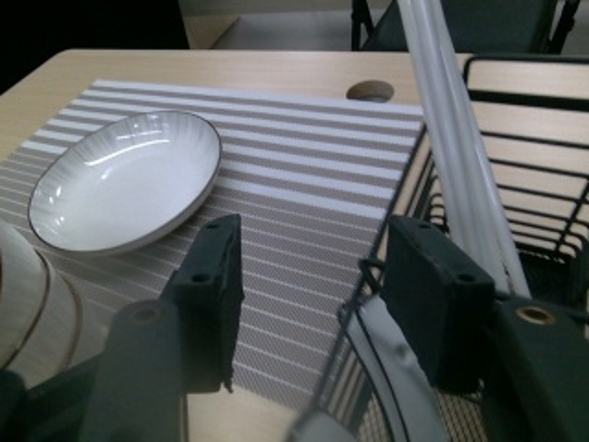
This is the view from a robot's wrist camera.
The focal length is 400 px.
**Which of these two is further from the camera: pixel (335,258), pixel (199,43)?**
pixel (199,43)

**Please report the distance between the lens and pixel (510,19). Measure in cm.**
about 91.1 centimeters

**How far into the scene is pixel (124,120), counting from the camera? Measure in cm.**
about 41.2 centimeters

